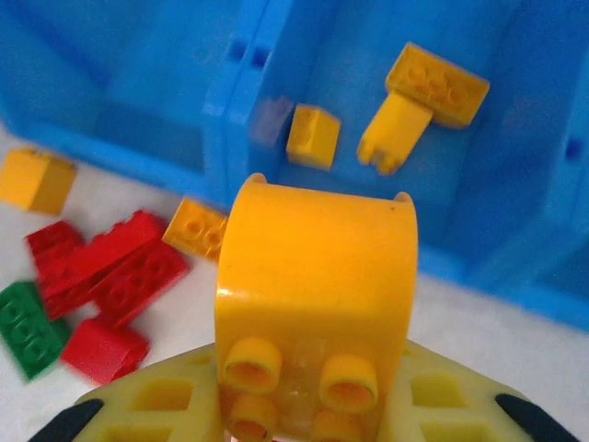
Give the depth of the point at column 434, row 126 relative to the camera. A rough figure will do.

266 millimeters

what is distance of the point at column 28, row 424 to the camera
A rough figure will do.

261 millimeters

Check whether the point at column 103, row 351 lies at a greater depth than the point at column 173, row 62. (Y/N)

N

Quick one: the point at column 474, row 424 or the point at column 407, row 352, which is farther out from the camera?

the point at column 407, row 352

the depth at the point at column 259, row 356? A rough figure will do.

60 millimeters

How much distance lies between the point at column 474, row 424 and the point at column 103, row 351, point to point? A rough figure will do.

238 millimeters

I want to know how far the point at column 259, row 356 is from the point at column 434, row 126. A rough figure will do.

253 millimeters

